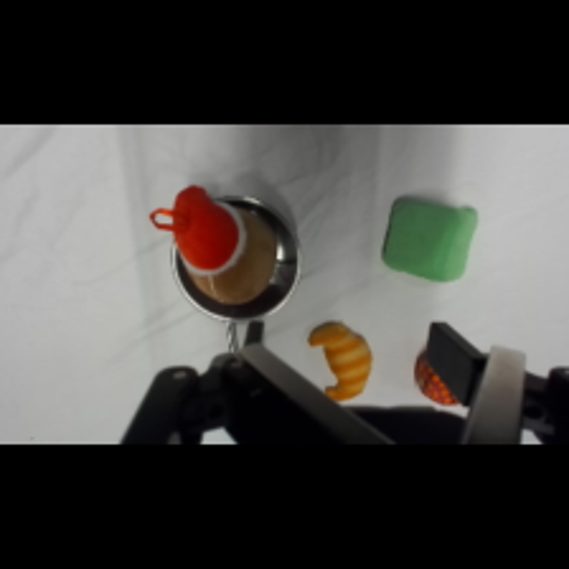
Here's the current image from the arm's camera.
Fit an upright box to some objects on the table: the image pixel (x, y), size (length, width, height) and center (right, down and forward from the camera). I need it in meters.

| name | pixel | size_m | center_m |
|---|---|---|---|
| green block | [430, 242] | [0.086, 0.079, 0.047] | [0.158, -0.049, 0.340] |
| toy croissant | [349, 356] | [0.106, 0.069, 0.022] | [0.076, 0.098, 0.390] |

